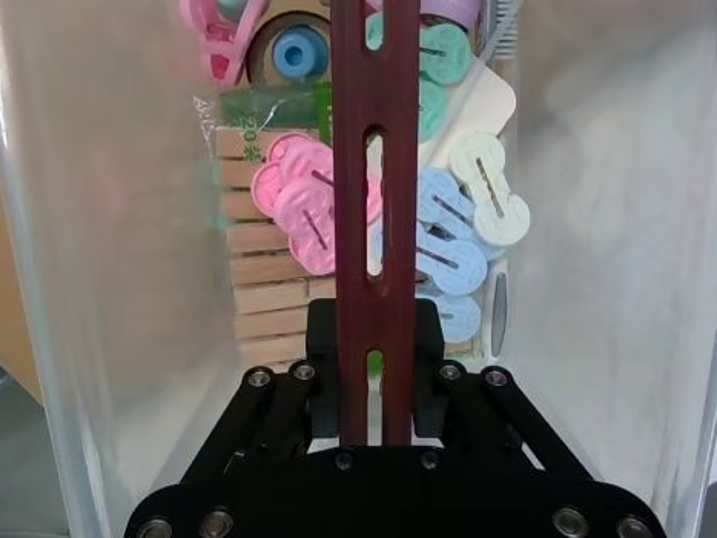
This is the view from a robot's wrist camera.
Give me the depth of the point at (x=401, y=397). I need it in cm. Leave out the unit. 15.8
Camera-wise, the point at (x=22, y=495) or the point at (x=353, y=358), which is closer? point at (x=353, y=358)
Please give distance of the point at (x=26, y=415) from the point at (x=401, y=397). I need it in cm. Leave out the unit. 106.1
